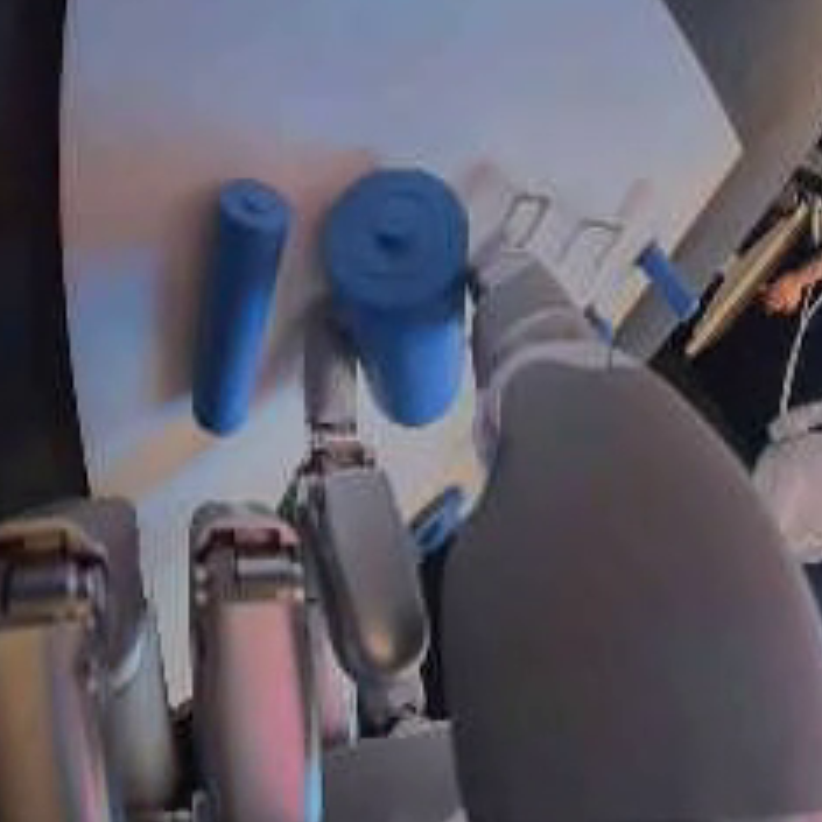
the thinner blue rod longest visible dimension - 5 centimetres.
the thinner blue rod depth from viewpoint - 8 centimetres.
